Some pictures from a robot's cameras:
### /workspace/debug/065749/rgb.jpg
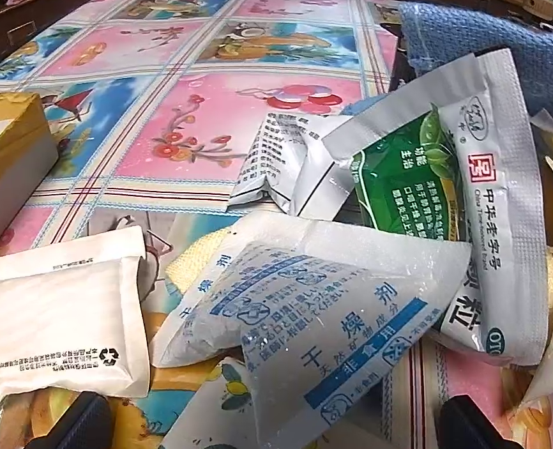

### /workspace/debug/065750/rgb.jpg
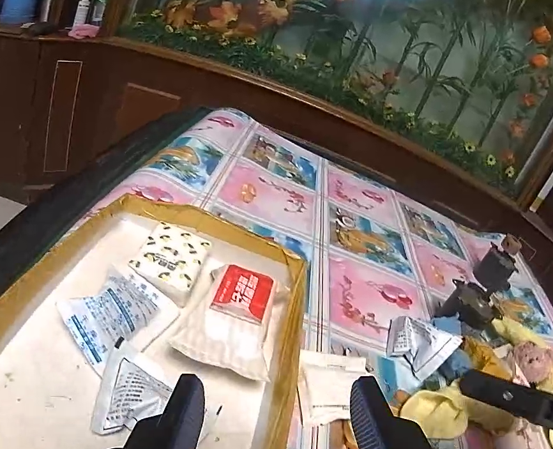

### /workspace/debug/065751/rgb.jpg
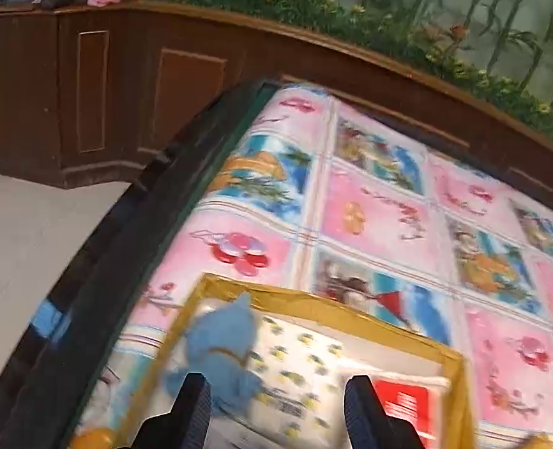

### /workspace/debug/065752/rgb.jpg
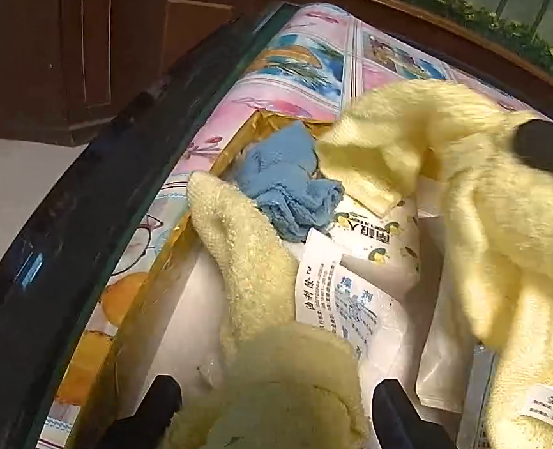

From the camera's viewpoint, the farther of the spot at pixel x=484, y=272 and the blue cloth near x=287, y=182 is the blue cloth near x=287, y=182.
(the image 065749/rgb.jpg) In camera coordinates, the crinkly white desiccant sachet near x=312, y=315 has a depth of eight centimetres.
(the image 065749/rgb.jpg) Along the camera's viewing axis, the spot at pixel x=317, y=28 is thirty-six centimetres out.
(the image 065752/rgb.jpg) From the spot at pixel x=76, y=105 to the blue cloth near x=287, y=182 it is one hundred forty-two centimetres.
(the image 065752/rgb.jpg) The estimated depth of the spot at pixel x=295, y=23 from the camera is forty-four centimetres.
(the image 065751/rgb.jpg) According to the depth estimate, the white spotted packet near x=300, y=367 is twenty-one centimetres from the camera.
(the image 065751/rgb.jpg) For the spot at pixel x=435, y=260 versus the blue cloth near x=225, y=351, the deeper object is the spot at pixel x=435, y=260.
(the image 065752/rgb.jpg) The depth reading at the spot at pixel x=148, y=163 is twenty-two centimetres.
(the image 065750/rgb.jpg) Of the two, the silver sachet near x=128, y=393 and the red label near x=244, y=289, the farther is the red label.
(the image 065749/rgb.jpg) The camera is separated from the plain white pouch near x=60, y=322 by eleven centimetres.
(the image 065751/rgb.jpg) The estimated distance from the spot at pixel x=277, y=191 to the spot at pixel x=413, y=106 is ninety-nine centimetres.
